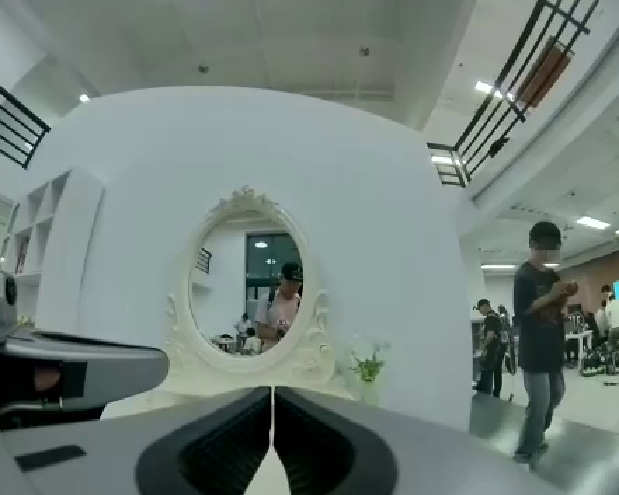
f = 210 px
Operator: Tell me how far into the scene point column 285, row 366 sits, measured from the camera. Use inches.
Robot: 24.6 in
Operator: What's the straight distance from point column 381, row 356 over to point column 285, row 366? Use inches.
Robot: 12.0 in
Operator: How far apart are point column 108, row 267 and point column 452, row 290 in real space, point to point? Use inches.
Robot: 62.7 in
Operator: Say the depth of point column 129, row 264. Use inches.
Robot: 31.1 in
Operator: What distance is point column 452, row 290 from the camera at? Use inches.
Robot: 30.7 in
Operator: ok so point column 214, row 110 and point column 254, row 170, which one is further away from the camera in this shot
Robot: point column 214, row 110
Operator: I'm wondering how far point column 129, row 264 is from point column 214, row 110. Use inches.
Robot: 41.2 in
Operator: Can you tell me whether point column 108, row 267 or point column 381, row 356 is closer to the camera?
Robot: point column 381, row 356
